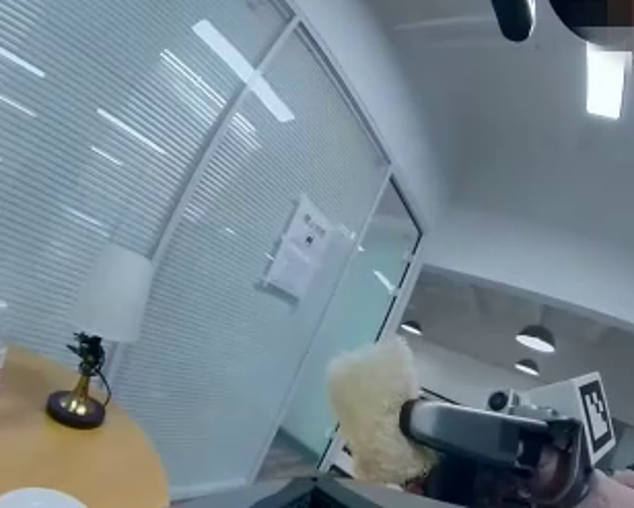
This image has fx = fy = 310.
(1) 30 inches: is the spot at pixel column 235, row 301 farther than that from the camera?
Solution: Yes.
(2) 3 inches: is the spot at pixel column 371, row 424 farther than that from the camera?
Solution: Yes.
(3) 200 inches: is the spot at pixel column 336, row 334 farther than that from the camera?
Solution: No.
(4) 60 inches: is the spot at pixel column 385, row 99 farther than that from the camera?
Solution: Yes.
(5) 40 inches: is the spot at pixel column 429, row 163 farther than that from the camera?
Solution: Yes.
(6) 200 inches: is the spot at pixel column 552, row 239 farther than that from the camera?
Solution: No.
